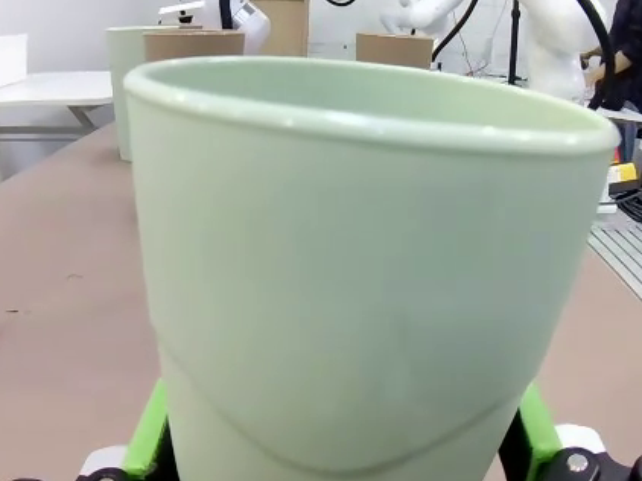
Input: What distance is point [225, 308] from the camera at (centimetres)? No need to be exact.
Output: roughly 7 centimetres
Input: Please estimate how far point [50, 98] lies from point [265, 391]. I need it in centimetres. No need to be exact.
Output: roughly 125 centimetres
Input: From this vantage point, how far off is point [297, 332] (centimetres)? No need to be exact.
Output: roughly 6 centimetres
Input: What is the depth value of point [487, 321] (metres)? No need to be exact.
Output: roughly 0.07 metres
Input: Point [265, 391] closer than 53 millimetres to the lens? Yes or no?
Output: no
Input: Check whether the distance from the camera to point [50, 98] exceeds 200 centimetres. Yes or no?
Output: no
